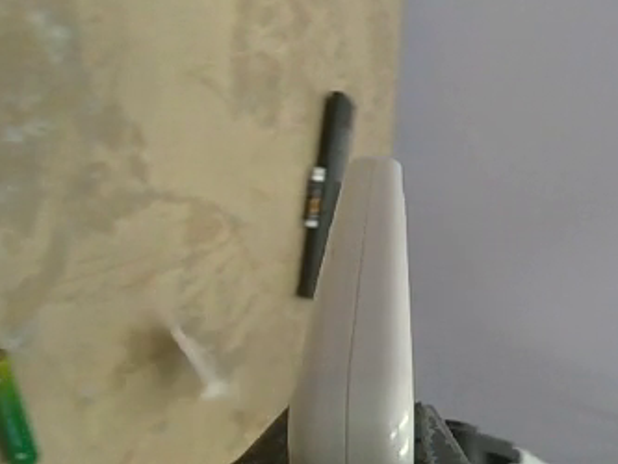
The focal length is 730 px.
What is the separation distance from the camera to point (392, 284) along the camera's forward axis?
12.6 cm

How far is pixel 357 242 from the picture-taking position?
142 mm

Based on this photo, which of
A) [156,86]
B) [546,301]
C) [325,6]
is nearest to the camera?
[156,86]

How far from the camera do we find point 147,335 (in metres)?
0.330

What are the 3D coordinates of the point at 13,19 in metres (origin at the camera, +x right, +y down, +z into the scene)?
(-0.090, -0.065, 0.242)

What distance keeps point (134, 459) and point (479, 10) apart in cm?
59.7

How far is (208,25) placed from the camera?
36.2cm

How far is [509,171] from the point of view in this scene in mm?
763

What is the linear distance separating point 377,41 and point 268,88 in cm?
26.2

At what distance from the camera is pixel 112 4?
0.948 feet

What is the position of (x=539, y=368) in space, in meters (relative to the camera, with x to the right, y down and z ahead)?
(0.258, 0.153, 0.779)

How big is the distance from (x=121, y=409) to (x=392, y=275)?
8.59 inches

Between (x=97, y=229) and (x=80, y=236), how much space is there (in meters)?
0.011

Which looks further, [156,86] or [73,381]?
[156,86]

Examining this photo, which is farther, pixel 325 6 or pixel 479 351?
pixel 479 351

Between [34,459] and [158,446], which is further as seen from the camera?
[158,446]

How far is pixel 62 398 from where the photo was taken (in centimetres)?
27.7

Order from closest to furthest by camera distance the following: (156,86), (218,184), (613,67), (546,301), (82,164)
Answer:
(82,164) < (156,86) < (218,184) < (613,67) < (546,301)

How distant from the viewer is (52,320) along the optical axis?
0.268m

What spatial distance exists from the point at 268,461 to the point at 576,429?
0.760m

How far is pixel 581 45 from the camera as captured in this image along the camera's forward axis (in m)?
0.726

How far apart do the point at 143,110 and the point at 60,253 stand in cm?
7.5

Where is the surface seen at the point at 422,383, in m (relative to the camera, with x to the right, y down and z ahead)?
(0.133, 0.177, 0.829)
